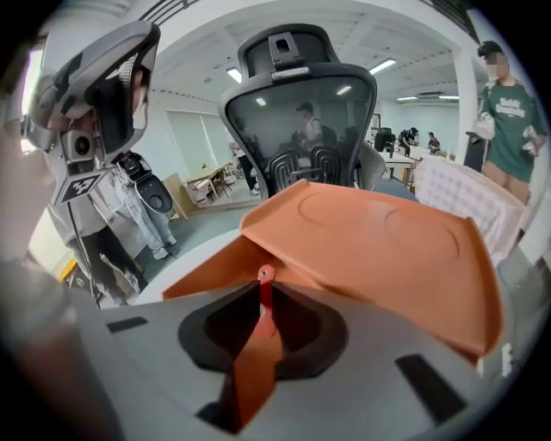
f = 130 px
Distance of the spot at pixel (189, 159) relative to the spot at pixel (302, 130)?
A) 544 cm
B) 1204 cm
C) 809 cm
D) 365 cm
D
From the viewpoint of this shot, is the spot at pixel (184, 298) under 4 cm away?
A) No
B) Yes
A
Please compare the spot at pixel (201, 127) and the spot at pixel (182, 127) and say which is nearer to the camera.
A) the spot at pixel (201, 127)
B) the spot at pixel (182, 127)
B
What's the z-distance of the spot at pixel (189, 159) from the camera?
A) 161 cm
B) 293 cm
B
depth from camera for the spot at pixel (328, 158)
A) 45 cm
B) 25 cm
A
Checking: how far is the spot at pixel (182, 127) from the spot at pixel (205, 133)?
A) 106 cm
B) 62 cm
A
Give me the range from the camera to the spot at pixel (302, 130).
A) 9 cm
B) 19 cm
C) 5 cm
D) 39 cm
D
